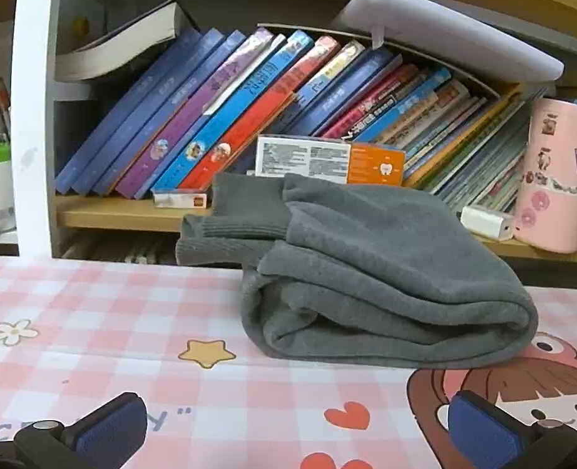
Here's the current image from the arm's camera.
> Of point (77, 360) and point (367, 196), which lies nearer to the camera?
point (77, 360)
> Give me the range from the camera to point (549, 205). In inches, please.
17.0 in
> So which is further, point (6, 325) or point (181, 277)?
point (181, 277)
